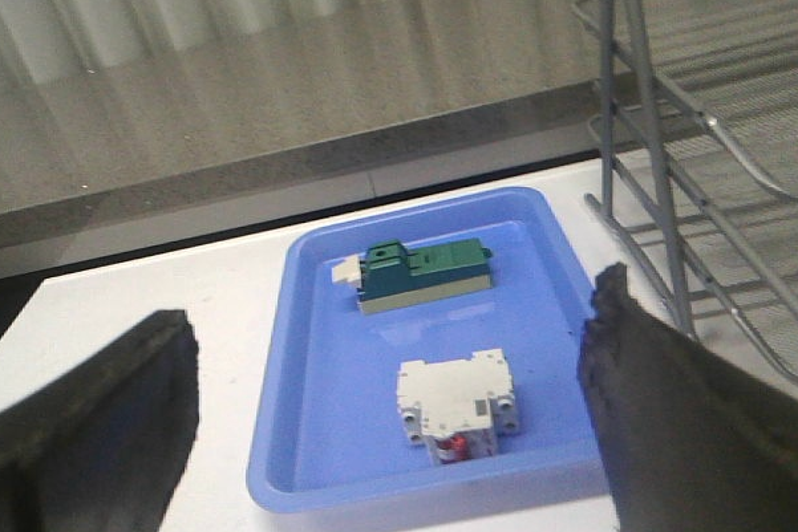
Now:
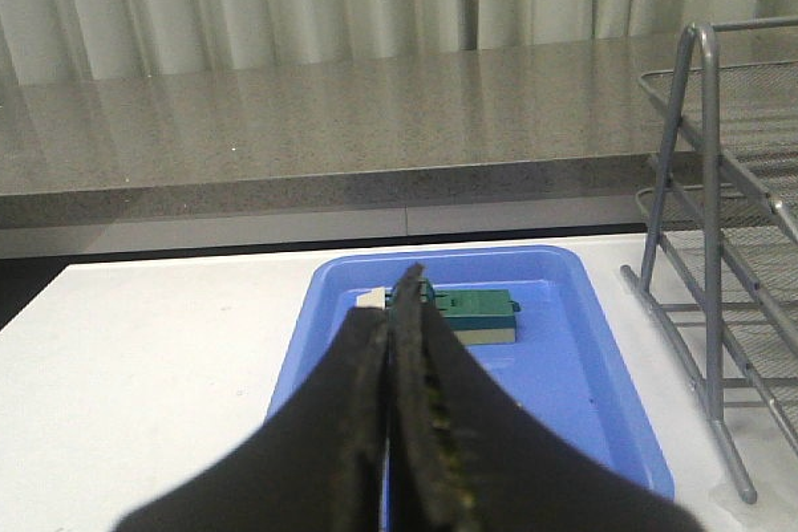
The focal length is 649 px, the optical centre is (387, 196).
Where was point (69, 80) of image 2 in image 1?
[9, 87]
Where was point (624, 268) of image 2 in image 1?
[587, 196]
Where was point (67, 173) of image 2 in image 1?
[23, 188]
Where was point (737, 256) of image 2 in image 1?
[682, 173]
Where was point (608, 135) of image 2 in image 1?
[556, 66]
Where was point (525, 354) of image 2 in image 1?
[501, 297]
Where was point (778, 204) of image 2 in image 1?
[712, 121]
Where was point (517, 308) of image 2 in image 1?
[488, 254]
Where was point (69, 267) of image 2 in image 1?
[45, 282]
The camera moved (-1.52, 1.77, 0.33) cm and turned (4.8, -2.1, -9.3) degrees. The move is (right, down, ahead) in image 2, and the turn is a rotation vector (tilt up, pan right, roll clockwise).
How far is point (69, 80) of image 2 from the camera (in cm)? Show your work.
In image 1: (9, 87)
Lens distortion: small
Without the rotation = (9, 87) rotated by (-4.8, 2.1, 9.3) degrees = (62, 88)
Parallax in y = 88 − 80 = 8 px, too small to triangulate
Depth by eye ≈ 137.7 cm
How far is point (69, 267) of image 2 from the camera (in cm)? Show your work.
In image 1: (45, 282)
Lens distortion: small
Without the rotation = (45, 282) rotated by (-4.8, 2.1, 9.3) degrees = (58, 281)
Parallax in y = 281 − 267 = 14 px
Pixels from centre = 281 − 196 = 85 px
Depth = (focal length × move down − pixels from centre × move ahead) ÷ parallax = (649 × 1.77 − 85 × 0.33) ÷ 14 = (1148.73 − 28.05) ÷ 14 = 1120.68 ÷ 14 = 80.0 cm
